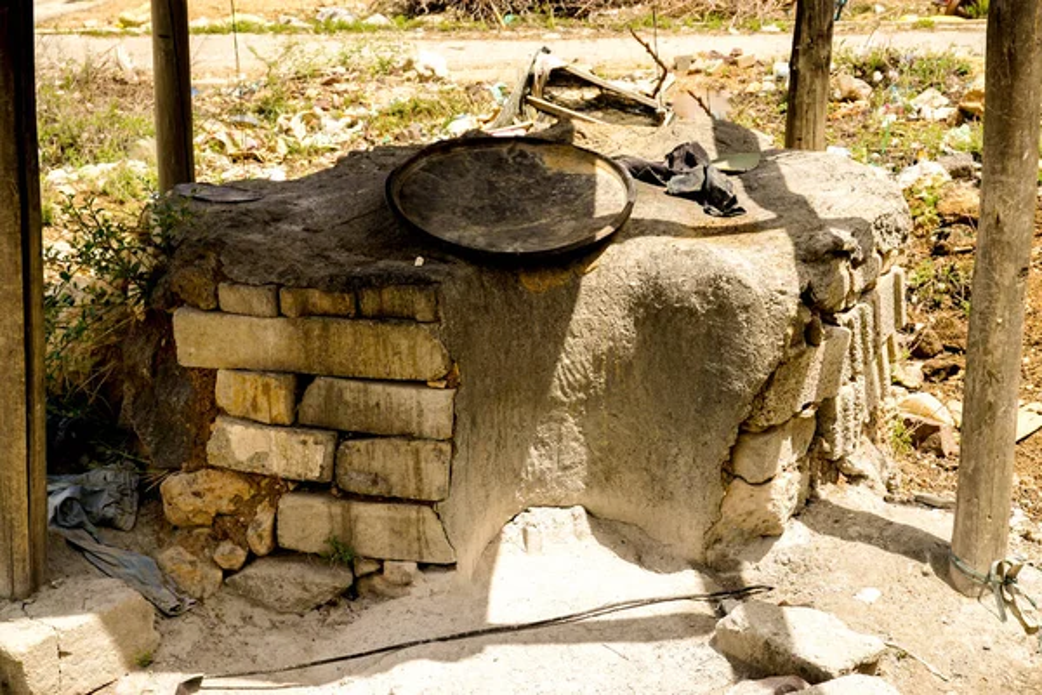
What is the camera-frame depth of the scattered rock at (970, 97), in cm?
834.4
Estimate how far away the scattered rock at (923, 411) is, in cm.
600.2
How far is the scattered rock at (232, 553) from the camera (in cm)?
453.9
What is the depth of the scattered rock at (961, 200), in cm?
742.2
